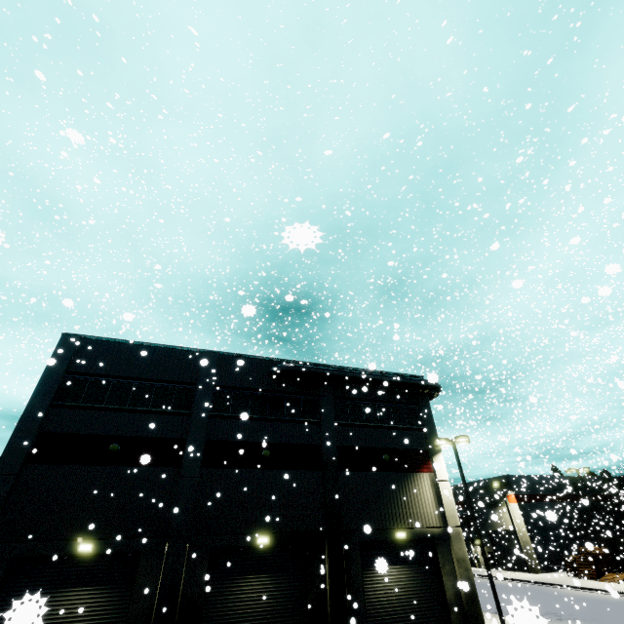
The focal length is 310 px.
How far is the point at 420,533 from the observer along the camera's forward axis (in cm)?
1866

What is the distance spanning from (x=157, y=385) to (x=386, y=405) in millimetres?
15551

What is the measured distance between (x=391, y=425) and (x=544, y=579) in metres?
31.2

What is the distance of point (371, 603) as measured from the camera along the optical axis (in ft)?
53.5

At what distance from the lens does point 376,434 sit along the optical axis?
70.0ft

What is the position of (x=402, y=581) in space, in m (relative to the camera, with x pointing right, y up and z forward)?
(5.00, -14.93, 17.28)

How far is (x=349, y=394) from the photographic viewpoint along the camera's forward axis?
2242 cm

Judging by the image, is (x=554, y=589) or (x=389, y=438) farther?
(x=554, y=589)

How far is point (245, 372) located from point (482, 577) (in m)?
42.3

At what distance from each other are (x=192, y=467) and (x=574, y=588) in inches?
1518

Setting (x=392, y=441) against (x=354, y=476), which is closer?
(x=354, y=476)

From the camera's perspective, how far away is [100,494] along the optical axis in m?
15.1

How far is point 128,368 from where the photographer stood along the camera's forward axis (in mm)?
18688

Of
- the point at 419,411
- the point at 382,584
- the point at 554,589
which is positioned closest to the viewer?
the point at 382,584

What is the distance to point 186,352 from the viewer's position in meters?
20.4

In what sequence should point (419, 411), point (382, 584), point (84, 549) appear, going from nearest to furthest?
point (84, 549), point (382, 584), point (419, 411)

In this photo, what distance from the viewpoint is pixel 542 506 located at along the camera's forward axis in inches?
1724

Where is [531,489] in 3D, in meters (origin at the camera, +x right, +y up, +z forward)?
(31.51, -25.50, 44.72)

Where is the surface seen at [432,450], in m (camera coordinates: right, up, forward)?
(8.39, -9.68, 21.73)

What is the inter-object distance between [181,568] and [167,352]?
37.0 ft

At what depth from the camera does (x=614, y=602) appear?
965 inches

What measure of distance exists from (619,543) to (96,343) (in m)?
58.7

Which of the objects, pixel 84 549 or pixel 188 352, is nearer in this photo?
pixel 84 549
